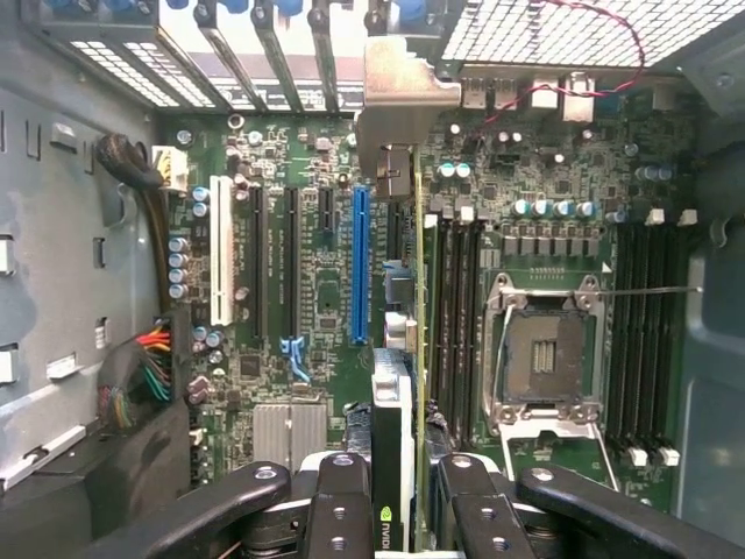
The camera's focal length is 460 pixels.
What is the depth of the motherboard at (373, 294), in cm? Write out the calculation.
True size ≈ 31.8 cm
Endpoints: (171, 290), (683, 301)
Apparent size = √((683 - 171)² + (301 - 290)²) = 512 px
Distance from the camera = focal length × true size / apparent size = 460 × 31.8 / 512 = 28.6 cm
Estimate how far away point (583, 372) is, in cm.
28.9
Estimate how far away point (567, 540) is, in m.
0.093
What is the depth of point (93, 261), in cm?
21.2
